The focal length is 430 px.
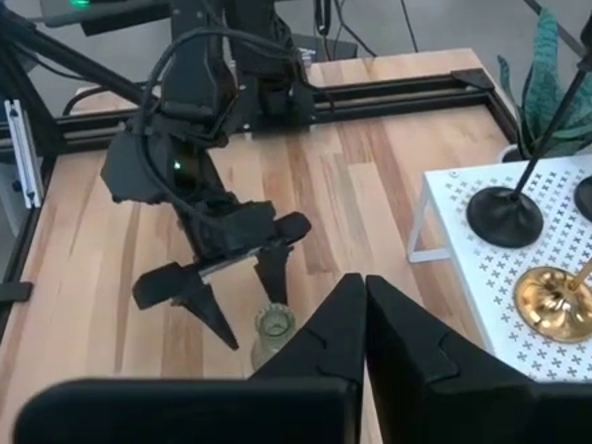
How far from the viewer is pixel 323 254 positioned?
56.8 centimetres

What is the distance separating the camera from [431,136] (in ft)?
2.276

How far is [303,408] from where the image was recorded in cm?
3.4

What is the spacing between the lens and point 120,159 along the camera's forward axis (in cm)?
36.8

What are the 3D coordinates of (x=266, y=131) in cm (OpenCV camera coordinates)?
(-4.8, -14.8, 71.1)

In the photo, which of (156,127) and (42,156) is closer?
(156,127)

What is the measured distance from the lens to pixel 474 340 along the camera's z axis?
1.584 feet

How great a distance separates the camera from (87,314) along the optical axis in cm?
53.5

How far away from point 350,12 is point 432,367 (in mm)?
2937

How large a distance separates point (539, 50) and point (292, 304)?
41.5 cm

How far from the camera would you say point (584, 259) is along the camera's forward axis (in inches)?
14.25

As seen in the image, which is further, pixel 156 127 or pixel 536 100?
pixel 536 100

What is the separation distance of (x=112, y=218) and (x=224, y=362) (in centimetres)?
27.6

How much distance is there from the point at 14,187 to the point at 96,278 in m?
1.403

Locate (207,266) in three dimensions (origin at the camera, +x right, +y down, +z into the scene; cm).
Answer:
(-8.4, 4.2, 42.1)

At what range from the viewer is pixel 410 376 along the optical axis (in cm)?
6.4

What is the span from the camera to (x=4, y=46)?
574 mm

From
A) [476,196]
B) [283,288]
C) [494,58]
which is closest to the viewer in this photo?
[476,196]

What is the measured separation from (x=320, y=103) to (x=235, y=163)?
186 millimetres

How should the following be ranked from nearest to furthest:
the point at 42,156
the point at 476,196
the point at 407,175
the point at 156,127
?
the point at 156,127 → the point at 476,196 → the point at 407,175 → the point at 42,156

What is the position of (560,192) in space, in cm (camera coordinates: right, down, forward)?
(26.1, -2.9, 41.0)

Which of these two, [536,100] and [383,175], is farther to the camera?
[383,175]

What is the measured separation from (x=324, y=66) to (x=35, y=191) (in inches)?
20.92
